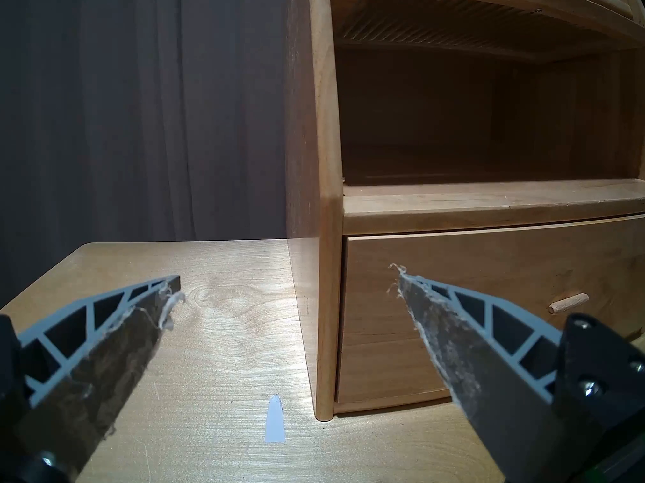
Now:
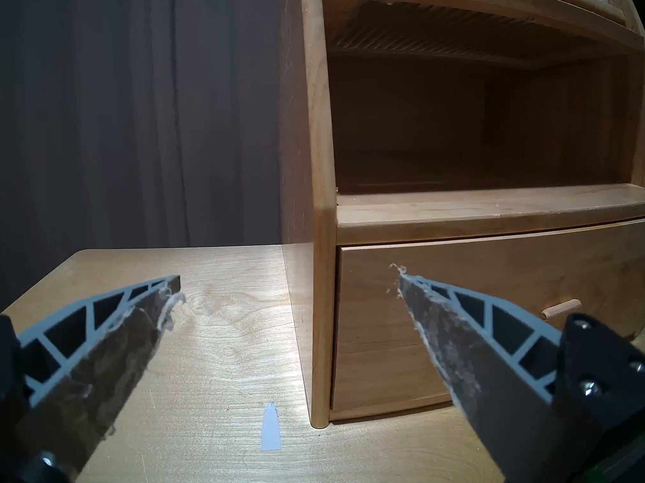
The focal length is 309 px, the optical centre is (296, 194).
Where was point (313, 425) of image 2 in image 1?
[317, 418]
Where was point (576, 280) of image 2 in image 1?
[584, 274]
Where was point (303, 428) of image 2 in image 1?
[307, 421]
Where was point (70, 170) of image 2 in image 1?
[77, 165]
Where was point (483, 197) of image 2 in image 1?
[491, 189]
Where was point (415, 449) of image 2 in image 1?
[421, 443]
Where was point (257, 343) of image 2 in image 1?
[262, 335]
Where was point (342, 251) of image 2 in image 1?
[349, 241]
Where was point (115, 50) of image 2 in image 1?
[121, 45]
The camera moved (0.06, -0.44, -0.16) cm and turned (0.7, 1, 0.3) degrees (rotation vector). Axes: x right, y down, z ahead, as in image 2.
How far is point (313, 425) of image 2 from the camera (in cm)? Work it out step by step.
Same point in image 1: (317, 418)
Lens distortion: too large to triangulate
Depth by eye ≈ 22.5 cm
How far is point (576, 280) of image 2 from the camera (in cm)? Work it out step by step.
Same point in image 1: (584, 274)
Lens distortion: too large to triangulate
Depth by eye ≈ 21.6 cm
